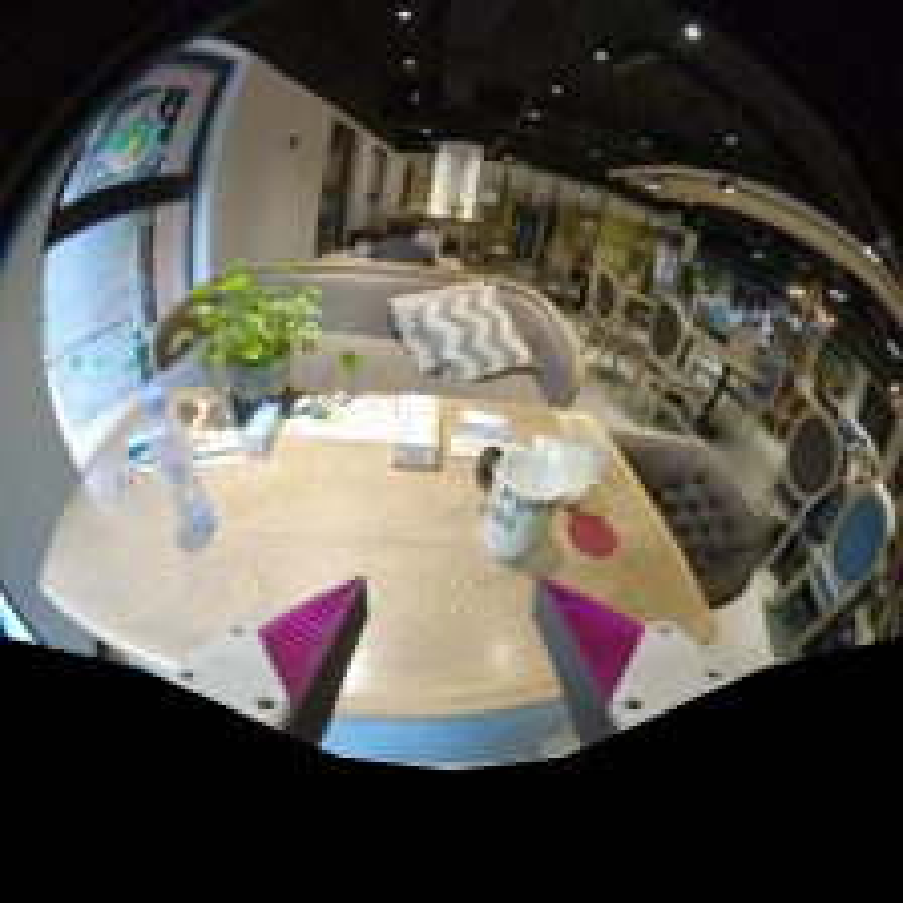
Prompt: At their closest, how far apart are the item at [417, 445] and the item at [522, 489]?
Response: Approx. 0.08 m.

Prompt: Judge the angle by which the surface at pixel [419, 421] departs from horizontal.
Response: Approx. 1°.

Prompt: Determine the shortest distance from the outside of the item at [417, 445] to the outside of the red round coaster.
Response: Approx. 0.23 m.

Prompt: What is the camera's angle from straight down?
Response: Approx. 51°.

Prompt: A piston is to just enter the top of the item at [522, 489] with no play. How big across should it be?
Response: Approx. 0.08 m.

